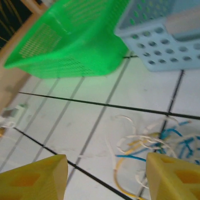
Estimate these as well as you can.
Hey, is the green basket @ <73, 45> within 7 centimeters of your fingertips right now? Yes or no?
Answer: no
